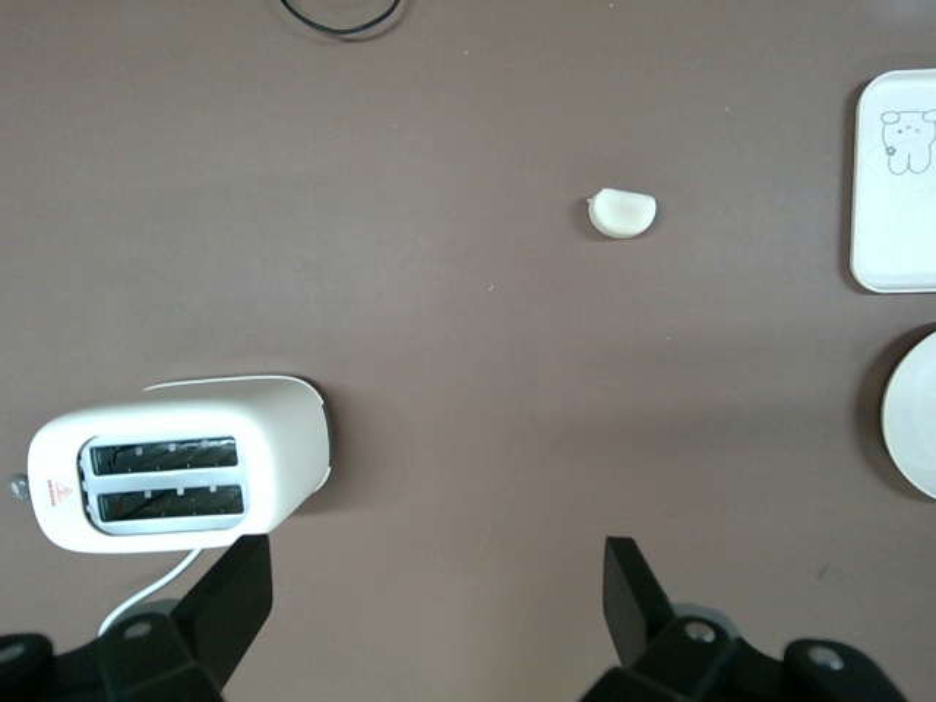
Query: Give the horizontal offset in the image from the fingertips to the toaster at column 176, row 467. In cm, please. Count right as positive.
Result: -26.5
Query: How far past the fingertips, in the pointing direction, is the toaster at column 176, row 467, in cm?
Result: 35.3
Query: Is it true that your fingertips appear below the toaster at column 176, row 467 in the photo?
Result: yes
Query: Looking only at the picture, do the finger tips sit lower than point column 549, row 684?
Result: no
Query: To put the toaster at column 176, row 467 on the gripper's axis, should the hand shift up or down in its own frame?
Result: down
